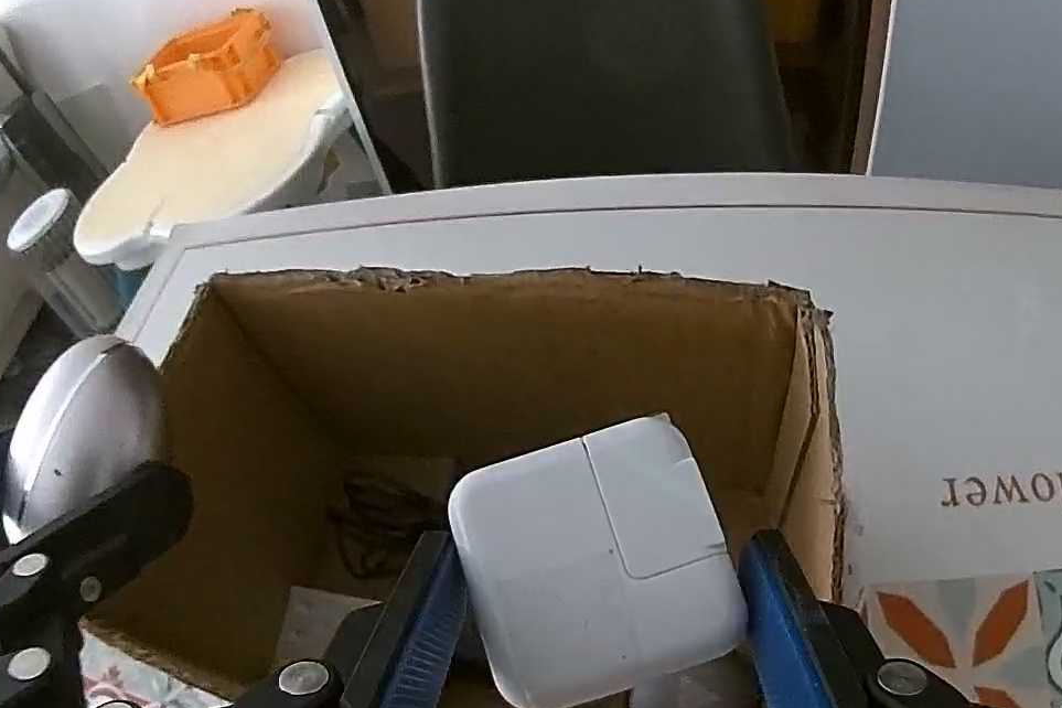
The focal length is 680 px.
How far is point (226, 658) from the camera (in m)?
0.245
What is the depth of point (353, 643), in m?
0.082
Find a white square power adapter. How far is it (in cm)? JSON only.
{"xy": [598, 566], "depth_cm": 10.5}
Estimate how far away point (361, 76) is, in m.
1.029
